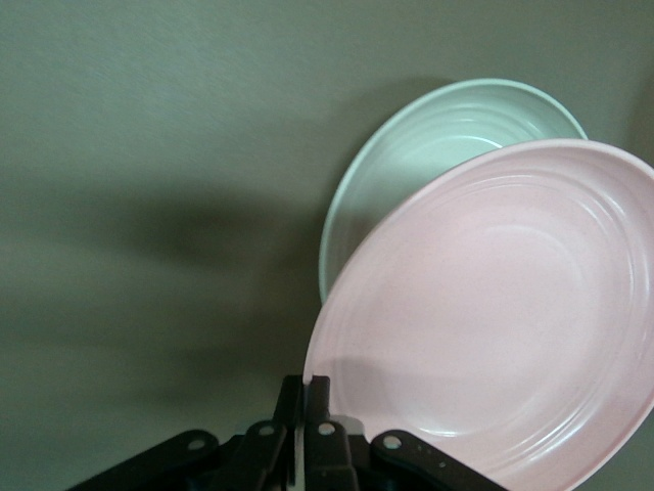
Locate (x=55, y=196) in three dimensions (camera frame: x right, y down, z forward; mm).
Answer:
(-128, -25, 183)

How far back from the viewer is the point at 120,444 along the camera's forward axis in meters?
0.222

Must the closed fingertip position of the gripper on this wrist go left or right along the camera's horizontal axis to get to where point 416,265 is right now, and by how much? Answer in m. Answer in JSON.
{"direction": "right", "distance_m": 0.045}

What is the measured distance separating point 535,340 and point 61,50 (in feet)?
0.817

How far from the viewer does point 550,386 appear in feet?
0.638

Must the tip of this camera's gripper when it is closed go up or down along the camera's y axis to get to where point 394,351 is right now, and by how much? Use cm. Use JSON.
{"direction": "up", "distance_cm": 1.9}

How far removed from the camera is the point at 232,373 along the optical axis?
0.232m

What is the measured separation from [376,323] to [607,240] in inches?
4.26

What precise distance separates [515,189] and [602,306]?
83 mm

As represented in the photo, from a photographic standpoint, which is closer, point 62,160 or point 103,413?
point 62,160

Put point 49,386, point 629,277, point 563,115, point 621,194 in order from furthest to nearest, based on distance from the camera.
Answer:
1. point 563,115
2. point 49,386
3. point 629,277
4. point 621,194

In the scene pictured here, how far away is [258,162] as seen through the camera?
207 mm

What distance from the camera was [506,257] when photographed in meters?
0.167

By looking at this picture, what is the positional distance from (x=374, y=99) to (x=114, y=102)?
0.424ft

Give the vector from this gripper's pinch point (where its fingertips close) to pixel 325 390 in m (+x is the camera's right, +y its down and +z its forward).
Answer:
(0.009, -0.010, -0.016)

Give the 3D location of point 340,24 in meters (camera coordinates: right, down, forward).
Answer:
(0.005, -0.116, 0.201)

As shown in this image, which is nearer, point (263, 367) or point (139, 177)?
point (139, 177)

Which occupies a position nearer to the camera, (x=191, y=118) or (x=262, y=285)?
(x=191, y=118)

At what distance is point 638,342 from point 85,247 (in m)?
0.271

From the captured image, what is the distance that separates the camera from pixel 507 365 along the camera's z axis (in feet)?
0.609

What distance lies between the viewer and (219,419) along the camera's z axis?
0.238m

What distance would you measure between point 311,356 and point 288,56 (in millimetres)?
146

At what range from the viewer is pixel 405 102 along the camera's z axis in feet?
0.730

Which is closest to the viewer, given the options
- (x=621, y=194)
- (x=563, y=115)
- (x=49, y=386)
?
(x=621, y=194)

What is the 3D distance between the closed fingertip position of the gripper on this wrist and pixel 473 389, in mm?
81

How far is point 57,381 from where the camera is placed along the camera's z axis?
20.3 centimetres

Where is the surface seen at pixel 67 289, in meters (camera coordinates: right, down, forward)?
(-0.130, 0.020, 0.194)
